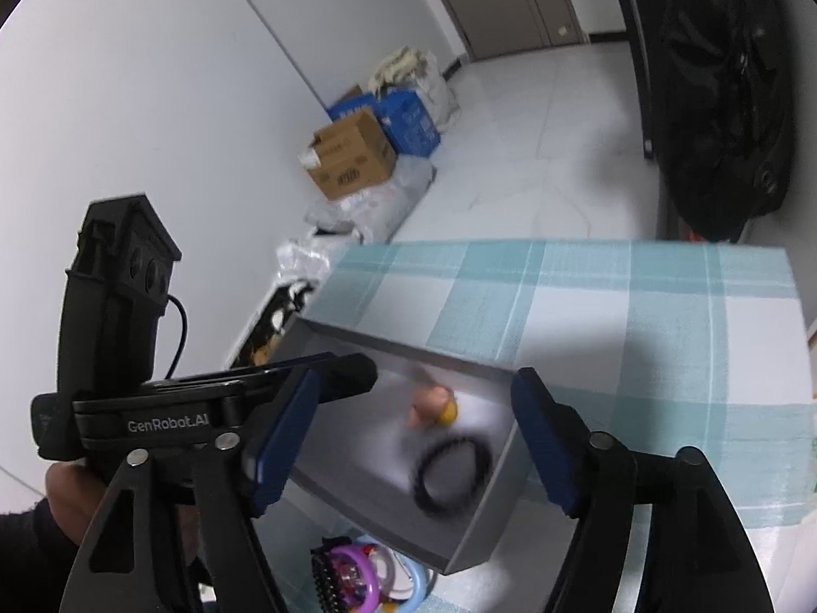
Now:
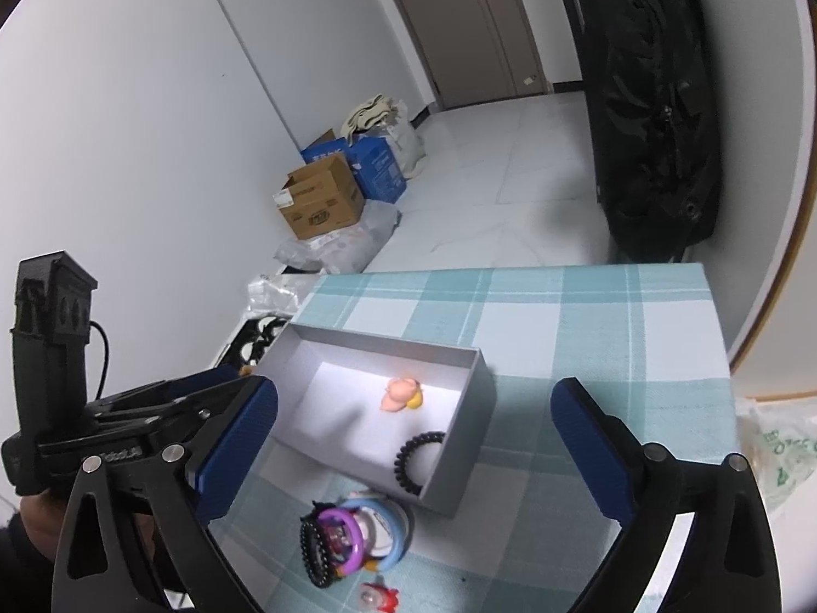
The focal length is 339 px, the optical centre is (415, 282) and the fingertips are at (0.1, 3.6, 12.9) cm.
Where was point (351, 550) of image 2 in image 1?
[366, 591]
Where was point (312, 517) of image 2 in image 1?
[323, 551]
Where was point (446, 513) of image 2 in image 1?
[481, 555]
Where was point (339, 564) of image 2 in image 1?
[352, 606]
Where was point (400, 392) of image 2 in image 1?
[430, 404]
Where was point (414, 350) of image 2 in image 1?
[446, 360]
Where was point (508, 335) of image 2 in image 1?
[565, 330]
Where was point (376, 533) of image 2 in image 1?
[395, 573]
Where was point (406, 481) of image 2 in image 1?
[429, 503]
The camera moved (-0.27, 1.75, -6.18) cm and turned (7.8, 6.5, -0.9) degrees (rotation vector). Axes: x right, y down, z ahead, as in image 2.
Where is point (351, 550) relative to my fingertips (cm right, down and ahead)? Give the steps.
Match in image 1: (366, 591)
Lens distortion: too large to triangulate
Depth ≈ 16.1 cm
Right of the camera ≈ -4.0 cm
Down from the camera ≈ 16.9 cm
From the fingertips = (right, down, depth) - fingertips = (-4.0, 16.9, 16.1) - (0.1, 3.6, 12.9) = (-4.1, 13.3, 3.2) cm
Is that point where the fingertips would close? no
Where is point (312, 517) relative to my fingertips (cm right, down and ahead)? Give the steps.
Match in image 1: (323, 551)
Lens distortion: too large to triangulate
Depth ≈ 17.9 cm
Right of the camera ≈ -6.9 cm
Down from the camera ≈ 15.7 cm
From the fingertips = (right, down, depth) - fingertips = (-6.9, 15.7, 17.9) - (0.1, 3.6, 12.9) = (-7.0, 12.1, 5.0) cm
Is that point where the fingertips would close? no
